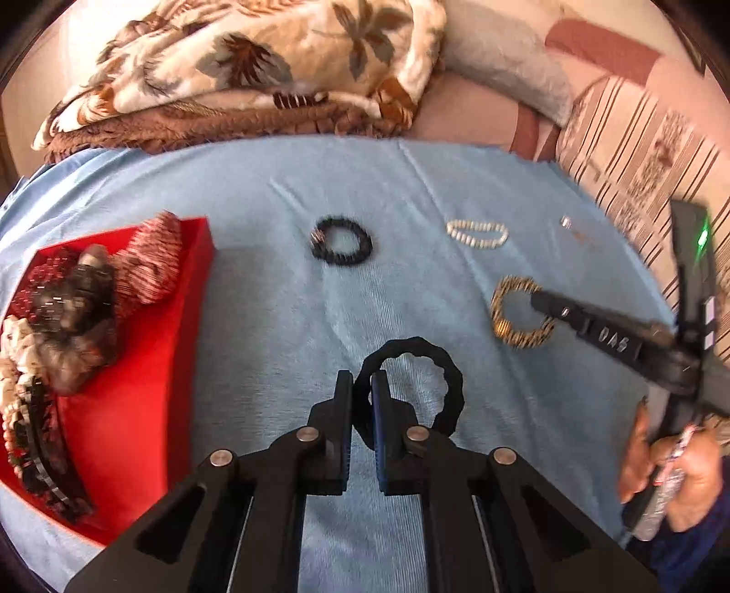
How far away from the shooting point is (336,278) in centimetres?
22.1

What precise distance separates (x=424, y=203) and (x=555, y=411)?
253 millimetres

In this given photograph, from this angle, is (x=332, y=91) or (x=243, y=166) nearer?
(x=243, y=166)

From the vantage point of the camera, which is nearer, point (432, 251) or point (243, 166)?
point (432, 251)

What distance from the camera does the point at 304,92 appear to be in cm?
33.1

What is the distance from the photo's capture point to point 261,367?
0.555 feet

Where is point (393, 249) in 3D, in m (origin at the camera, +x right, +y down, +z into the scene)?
(0.027, -0.051, 0.249)

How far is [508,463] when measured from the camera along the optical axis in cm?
6.1

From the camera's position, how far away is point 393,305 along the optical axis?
214mm

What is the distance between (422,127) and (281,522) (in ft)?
1.844

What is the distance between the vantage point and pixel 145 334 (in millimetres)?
157

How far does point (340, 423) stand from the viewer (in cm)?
8.6

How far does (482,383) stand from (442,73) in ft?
1.522

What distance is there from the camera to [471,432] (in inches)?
6.39

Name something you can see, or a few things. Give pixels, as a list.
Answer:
- plain black fabric scrunchie [440, 361]
- striped cushion [639, 151]
- leaf-patterned blanket [256, 68]

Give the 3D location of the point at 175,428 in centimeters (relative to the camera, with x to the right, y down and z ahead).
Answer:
(-9.7, 6.3, 11.1)

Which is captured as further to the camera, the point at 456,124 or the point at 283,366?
the point at 456,124

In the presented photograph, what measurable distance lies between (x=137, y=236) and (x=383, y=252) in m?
0.210
